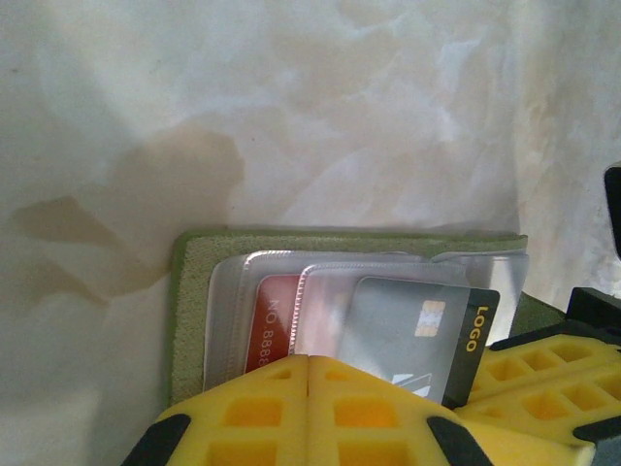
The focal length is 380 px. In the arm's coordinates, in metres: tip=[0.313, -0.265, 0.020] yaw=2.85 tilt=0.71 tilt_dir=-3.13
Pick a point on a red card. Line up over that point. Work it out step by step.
Red card: at (277, 290)
Spot straight below the gripper: (287, 361)
Gap right in the image: about -0.007 m
Gap up in the image: about 0.024 m
Image right, in the arm's axes = (cos(yaw), sin(yaw)) = (cos(2.85), sin(2.85)) = (-0.958, 0.287)
Image up, in the arm's axes = (-sin(yaw), cos(yaw)) = (-0.287, -0.958)
Move = gap right * image right + gap up * image up = -0.007 * (-0.958, 0.287) + 0.024 * (-0.287, -0.958) = (0.000, -0.025) m
New position = tip + move = (0.313, -0.265) + (0.000, -0.025) = (0.313, -0.290) m
Length of the move = sqrt(0.000^2 + (-0.025)^2) = 0.025 m
Already lined up (within 0.02 m)? 0.025 >= 0.02, so no
